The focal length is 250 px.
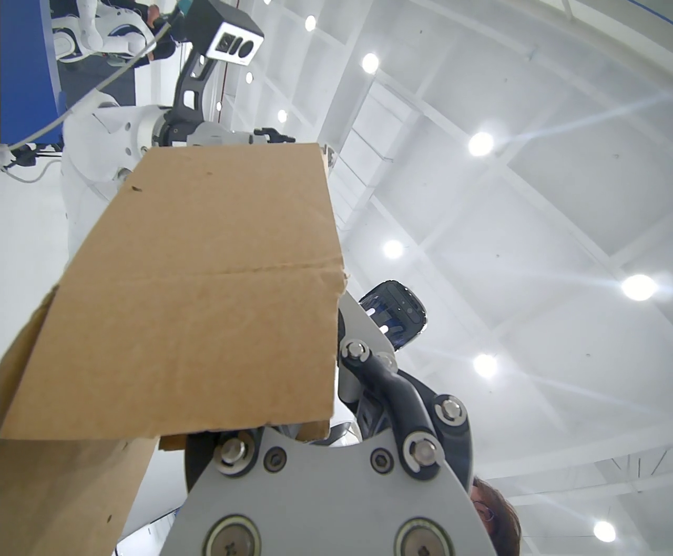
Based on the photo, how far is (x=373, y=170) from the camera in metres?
5.114

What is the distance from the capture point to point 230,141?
0.735 feet

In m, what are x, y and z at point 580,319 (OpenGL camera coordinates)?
(3.890, -0.529, -3.626)

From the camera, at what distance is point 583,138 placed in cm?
322.9

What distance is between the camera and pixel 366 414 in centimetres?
8.5

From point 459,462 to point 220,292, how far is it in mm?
78

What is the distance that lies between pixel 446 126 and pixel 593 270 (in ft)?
10.624

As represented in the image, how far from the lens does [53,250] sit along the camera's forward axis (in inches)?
137.75

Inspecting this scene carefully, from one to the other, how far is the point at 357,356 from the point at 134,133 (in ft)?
0.943

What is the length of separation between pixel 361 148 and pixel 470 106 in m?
2.040

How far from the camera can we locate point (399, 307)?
588 millimetres

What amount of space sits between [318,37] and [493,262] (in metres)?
5.899

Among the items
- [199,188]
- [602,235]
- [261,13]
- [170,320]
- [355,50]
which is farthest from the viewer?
[261,13]

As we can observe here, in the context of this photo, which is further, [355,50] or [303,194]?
[355,50]

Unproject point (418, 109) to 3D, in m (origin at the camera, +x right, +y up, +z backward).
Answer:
(1.653, 3.190, -4.447)

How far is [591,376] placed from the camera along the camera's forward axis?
361.0cm

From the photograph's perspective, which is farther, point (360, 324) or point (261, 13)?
point (261, 13)

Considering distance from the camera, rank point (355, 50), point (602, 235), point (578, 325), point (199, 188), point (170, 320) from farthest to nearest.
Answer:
1. point (355, 50)
2. point (578, 325)
3. point (602, 235)
4. point (199, 188)
5. point (170, 320)

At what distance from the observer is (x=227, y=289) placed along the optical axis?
6.9 centimetres

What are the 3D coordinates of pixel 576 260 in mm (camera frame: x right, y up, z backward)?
(3740, 367, -3560)

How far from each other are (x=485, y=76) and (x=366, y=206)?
9.723ft

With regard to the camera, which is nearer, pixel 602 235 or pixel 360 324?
pixel 360 324

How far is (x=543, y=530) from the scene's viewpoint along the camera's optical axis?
13.206ft
